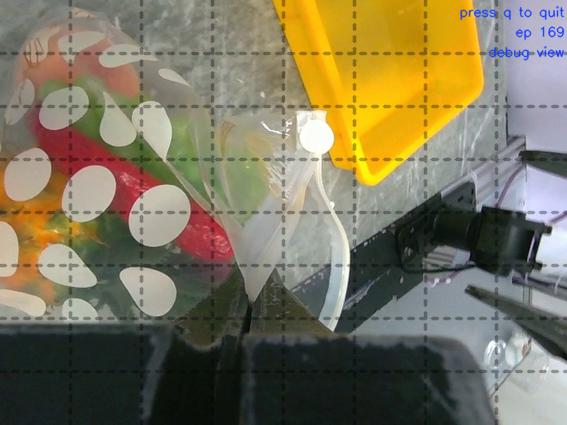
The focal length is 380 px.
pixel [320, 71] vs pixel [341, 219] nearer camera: Pixel [320, 71]
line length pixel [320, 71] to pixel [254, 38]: 2.9 in
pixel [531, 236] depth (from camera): 18.8 in
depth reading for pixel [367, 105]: 18.8 in
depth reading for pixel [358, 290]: 20.7 in
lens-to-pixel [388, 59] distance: 19.1 in
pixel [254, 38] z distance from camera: 14.7 in
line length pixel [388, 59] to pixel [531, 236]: 11.1 in
